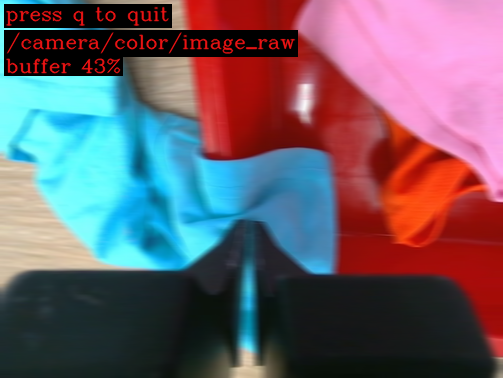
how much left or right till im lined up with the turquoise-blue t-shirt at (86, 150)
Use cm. That's 11.2 cm to the left.
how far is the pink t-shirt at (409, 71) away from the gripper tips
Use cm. 11.4 cm in a straight line.
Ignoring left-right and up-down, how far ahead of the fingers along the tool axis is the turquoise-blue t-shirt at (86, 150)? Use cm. 7.2 cm ahead.
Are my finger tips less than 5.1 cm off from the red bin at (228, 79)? No
